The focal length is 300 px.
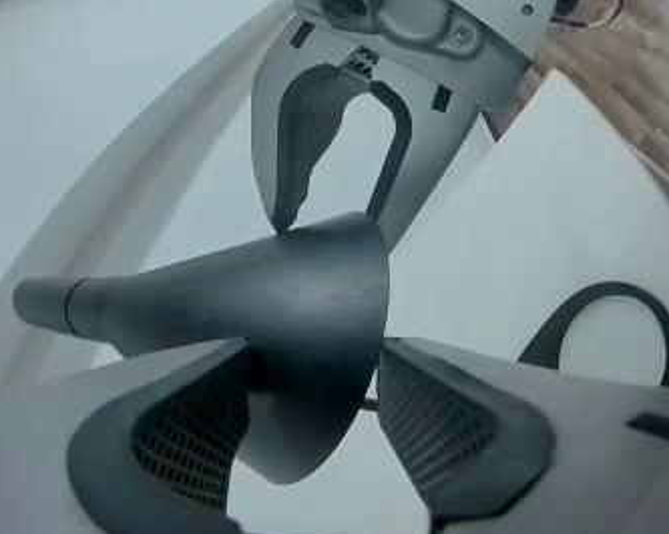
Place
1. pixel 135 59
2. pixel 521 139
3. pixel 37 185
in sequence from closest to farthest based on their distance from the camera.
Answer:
pixel 521 139 < pixel 37 185 < pixel 135 59

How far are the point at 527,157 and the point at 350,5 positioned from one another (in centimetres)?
40.4

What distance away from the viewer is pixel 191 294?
0.405 feet

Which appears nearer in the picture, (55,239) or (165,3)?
(55,239)

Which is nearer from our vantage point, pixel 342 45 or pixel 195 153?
pixel 342 45

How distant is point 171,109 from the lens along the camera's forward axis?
762 mm

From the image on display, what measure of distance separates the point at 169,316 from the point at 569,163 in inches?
17.01

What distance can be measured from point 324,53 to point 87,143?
0.711 meters

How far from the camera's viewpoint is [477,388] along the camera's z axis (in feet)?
0.272

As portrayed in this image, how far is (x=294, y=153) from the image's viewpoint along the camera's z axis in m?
0.146

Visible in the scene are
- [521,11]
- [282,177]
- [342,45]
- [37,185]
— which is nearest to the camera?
[521,11]

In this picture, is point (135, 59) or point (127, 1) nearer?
point (135, 59)

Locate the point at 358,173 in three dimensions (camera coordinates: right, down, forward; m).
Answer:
(0.082, -0.305, 0.963)

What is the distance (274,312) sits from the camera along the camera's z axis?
11.4 cm

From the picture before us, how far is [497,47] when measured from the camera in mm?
83

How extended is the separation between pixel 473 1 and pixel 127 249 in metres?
0.761

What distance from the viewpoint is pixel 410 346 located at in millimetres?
114

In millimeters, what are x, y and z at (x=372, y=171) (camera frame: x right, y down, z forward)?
(132, -319, 984)

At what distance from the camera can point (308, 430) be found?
0.376ft

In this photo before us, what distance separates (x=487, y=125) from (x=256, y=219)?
5.824ft

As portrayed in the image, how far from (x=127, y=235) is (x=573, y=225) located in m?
0.839

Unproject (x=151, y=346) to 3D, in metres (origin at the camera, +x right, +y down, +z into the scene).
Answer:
(-0.083, 0.040, 0.130)

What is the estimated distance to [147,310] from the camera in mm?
128
